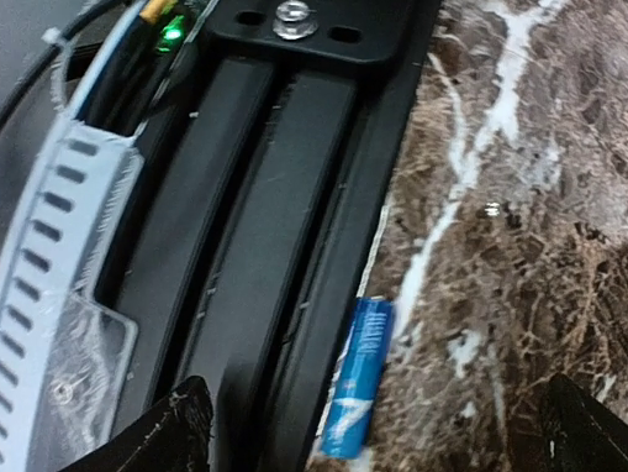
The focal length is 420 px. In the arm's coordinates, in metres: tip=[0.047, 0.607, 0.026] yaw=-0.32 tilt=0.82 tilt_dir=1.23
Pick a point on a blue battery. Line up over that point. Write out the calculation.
Blue battery: at (346, 423)
Where the gripper would land: (375, 400)
Gap right in the image ~ -0.007 m
Gap up in the image ~ -0.007 m
Image right, in the arm's axes = (cos(yaw), sin(yaw)) = (cos(-0.32), sin(-0.32)) = (0.949, -0.315)
Image up, in the arm's axes = (-sin(yaw), cos(yaw)) = (0.315, 0.949)
Move = gap right * image right + gap up * image up = -0.007 * (0.949, -0.315) + (-0.007) * (0.315, 0.949) = (-0.009, -0.004) m
New position = tip + move = (0.047, 0.607) + (-0.009, -0.004) = (0.038, 0.603) m
Distance to move = sqrt((-0.009)**2 + (-0.004)**2) = 0.010 m
Lined up already (within 0.02 m)? 0.010 < 0.02, so yes
